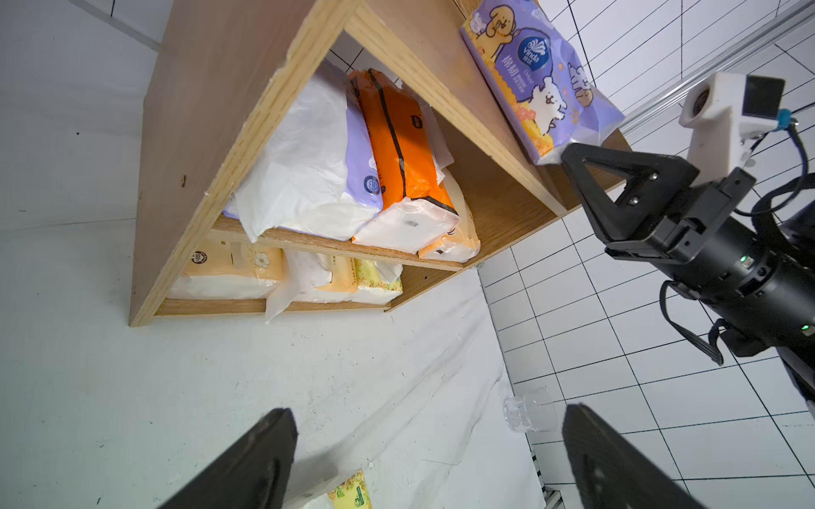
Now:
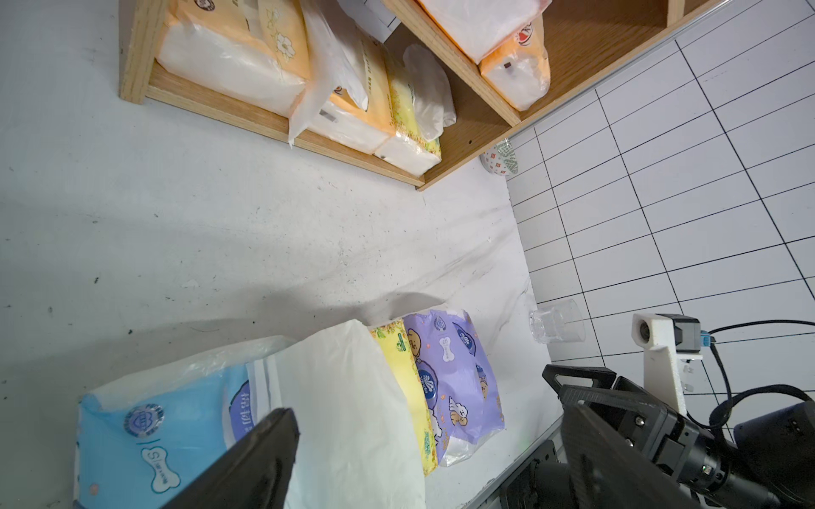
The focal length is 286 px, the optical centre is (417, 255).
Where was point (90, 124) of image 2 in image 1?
[105, 358]
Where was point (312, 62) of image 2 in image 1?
[285, 268]
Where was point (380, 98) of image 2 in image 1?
[344, 266]
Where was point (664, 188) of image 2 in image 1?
[612, 277]
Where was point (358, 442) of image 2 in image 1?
out of view
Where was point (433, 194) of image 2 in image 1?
[401, 311]
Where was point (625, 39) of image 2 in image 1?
[531, 216]
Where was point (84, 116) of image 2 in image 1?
[101, 353]
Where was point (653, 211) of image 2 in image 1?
[607, 297]
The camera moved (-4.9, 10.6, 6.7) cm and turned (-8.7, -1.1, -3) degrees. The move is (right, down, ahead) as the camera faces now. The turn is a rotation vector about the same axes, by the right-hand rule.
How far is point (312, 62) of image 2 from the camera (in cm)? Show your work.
Same point in image 1: (285, 268)
Lens distortion: small, but non-square pixels can throw off triangulation
Depth ≈ 23.6 cm
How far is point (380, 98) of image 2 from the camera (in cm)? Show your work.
Same point in image 1: (344, 266)
Lens distortion: small, but non-square pixels can throw off triangulation
Depth ≈ 30.0 cm
